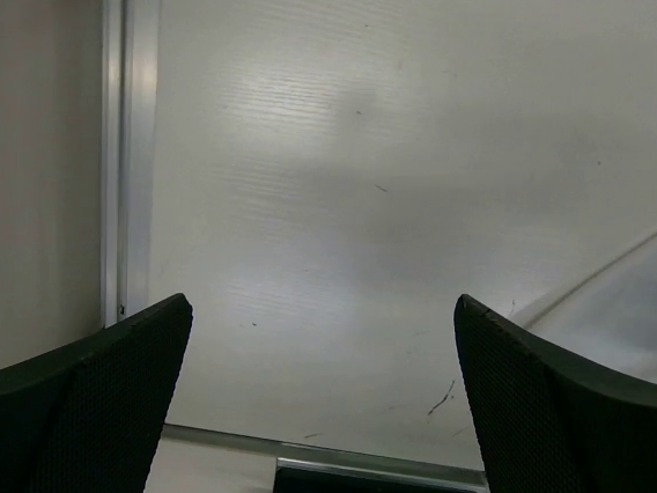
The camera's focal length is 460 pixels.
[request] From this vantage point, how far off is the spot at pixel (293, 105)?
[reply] About 333 mm.
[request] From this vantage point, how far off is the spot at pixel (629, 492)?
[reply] About 60 mm.
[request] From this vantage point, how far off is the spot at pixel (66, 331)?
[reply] About 384 mm.
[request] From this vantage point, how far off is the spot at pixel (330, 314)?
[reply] About 378 mm.
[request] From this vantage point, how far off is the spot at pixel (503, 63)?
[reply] About 316 mm.
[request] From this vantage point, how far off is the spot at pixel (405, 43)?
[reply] About 317 mm.
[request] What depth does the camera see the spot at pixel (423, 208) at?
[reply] About 349 mm.
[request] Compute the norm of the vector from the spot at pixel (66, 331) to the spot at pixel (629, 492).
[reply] About 418 mm.
